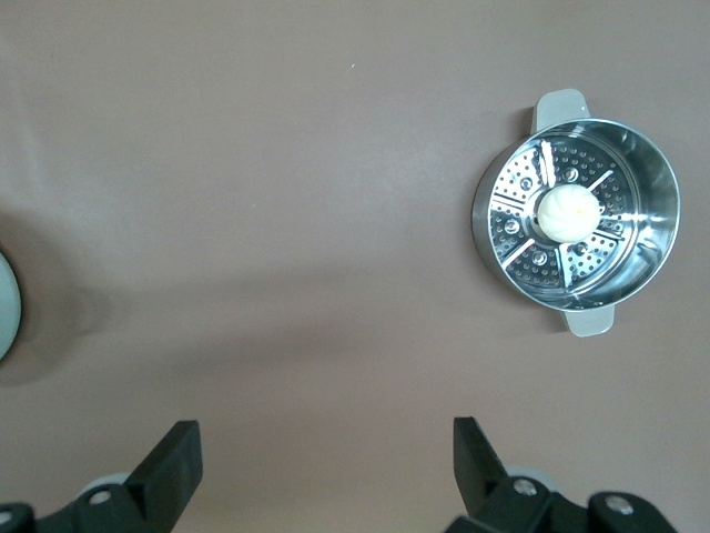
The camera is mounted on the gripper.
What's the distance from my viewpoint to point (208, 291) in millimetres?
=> 615mm
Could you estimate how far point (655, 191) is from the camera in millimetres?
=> 547mm
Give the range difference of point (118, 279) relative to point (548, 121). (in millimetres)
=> 93mm
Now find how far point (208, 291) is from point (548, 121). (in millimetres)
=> 505mm
